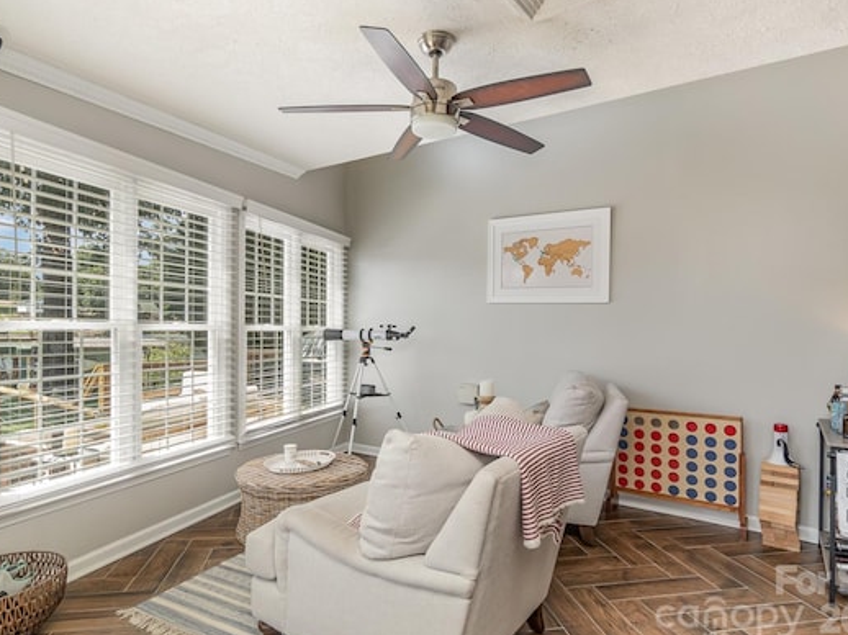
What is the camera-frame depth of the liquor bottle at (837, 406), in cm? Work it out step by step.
Edge pixels: (834, 387), (841, 432)
True span across the line of sight ≈ 24.7 cm
Span in pixels = sqrt((841 - 834)^2 + (432 - 387)^2) = 46 px
Focal length ≈ 510 px
Depth = focal length * true span / span in pixels = 510 * 24.7 / 46 = 273.8 cm
